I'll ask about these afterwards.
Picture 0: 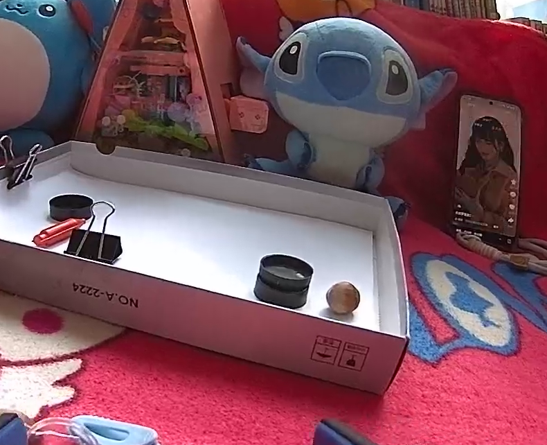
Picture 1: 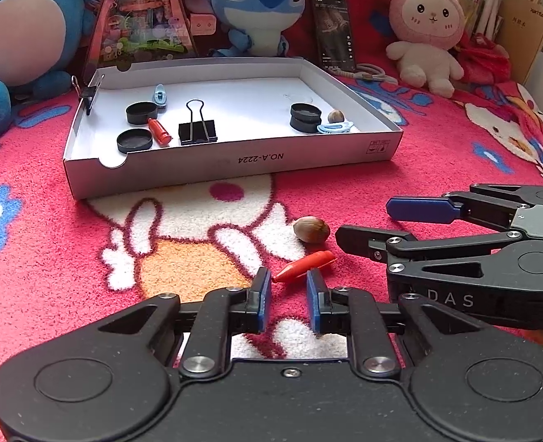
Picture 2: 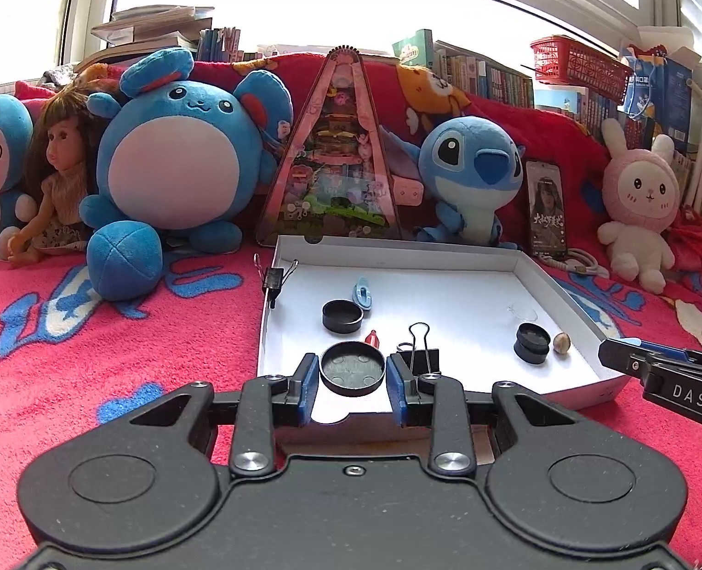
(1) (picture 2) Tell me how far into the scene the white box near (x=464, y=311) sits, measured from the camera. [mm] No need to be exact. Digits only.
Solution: 325
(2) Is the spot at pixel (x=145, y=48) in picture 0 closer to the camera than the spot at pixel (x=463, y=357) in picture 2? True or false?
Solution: false
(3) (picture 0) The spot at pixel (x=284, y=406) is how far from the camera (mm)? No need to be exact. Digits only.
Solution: 225
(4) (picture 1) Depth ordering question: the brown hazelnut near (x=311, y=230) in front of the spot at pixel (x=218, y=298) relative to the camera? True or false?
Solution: false
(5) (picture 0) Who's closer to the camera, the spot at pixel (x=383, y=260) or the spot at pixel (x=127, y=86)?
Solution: spot at pixel (x=383, y=260)
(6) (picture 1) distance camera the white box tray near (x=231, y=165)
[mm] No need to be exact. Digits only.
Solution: 228
